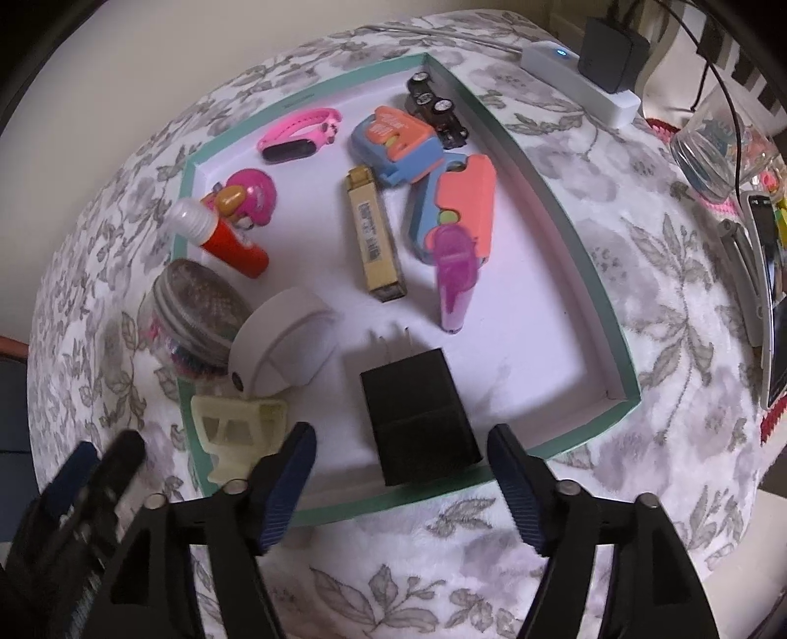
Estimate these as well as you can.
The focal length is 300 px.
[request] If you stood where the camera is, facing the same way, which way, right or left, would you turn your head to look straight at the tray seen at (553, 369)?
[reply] Right
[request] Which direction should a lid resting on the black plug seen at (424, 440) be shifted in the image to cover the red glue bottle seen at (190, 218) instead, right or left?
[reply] Left
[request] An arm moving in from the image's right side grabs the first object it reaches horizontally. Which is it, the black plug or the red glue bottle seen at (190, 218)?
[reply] The black plug
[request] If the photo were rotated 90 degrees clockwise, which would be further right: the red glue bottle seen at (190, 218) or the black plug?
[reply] The red glue bottle
